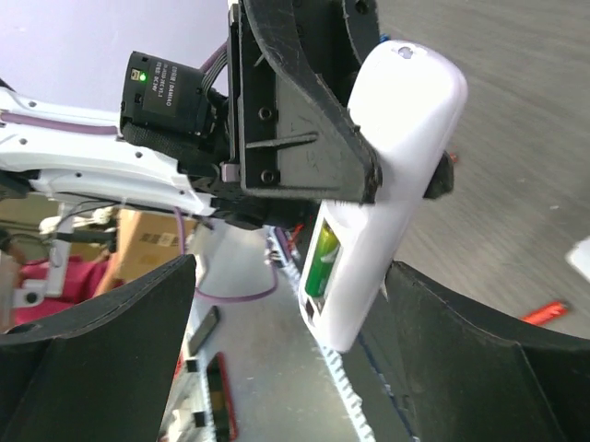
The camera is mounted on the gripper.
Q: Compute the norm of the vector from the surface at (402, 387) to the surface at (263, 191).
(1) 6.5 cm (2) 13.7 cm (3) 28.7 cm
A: (3) 28.7 cm
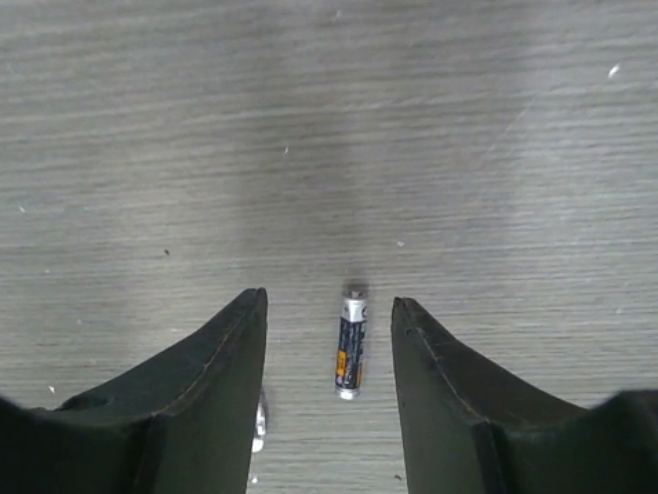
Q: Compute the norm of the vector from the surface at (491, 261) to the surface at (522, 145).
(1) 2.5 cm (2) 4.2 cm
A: (2) 4.2 cm
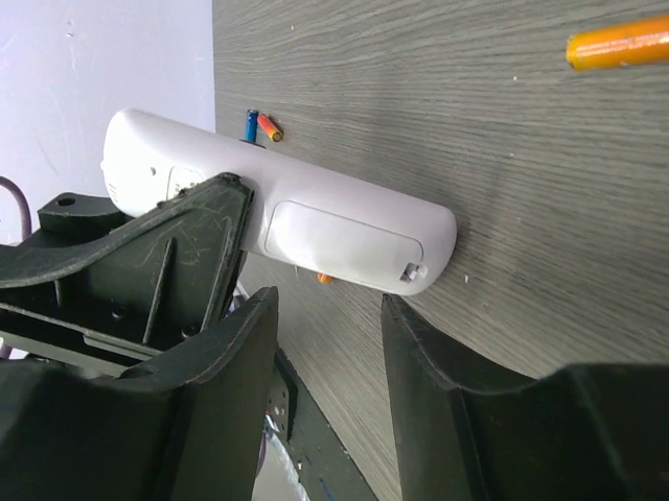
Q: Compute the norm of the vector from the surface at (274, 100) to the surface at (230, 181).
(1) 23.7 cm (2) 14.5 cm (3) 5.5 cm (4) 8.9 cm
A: (1) 23.7 cm
